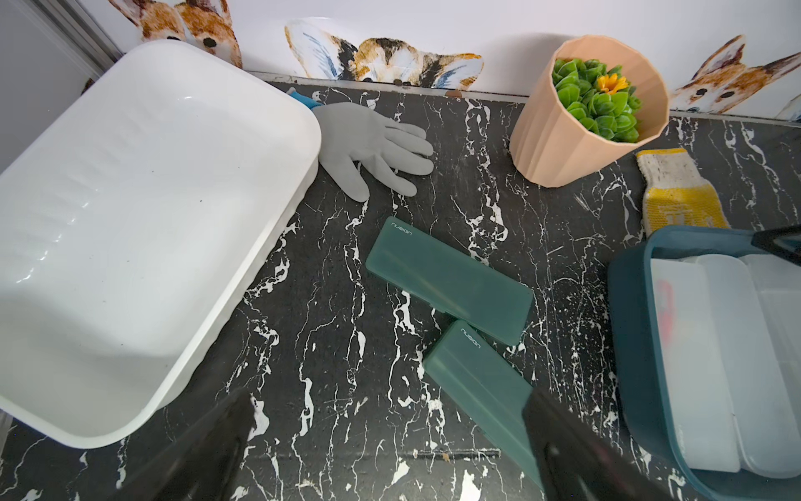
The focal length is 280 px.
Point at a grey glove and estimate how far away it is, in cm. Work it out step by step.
Pixel: (368, 147)
Opposite edges: (339, 187), (369, 108)
Apparent size = sqrt((369 - 339)^2 + (187 - 108)^2) = 85 px
Physical size ≈ 11.1 cm
Depth = focal length * physical size / apparent size = 280 * 11.1 / 85 = 36.6 cm
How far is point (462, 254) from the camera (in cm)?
33.5
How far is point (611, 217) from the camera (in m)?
0.399
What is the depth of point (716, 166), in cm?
44.1
